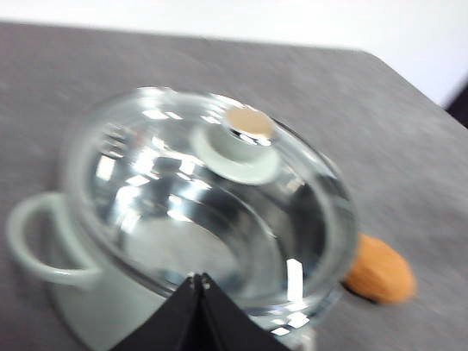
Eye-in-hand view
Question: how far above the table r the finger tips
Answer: around 22.3 cm

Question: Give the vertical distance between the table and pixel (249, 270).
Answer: around 2.8 cm

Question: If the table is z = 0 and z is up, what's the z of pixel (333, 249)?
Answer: around 13.2 cm

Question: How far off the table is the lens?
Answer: around 33.4 cm

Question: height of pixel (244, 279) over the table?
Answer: around 2.2 cm

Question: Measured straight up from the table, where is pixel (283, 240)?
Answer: around 8.1 cm

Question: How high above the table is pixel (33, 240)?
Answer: around 0.0 cm

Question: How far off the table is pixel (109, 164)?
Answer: around 11.0 cm

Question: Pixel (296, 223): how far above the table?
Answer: around 10.3 cm

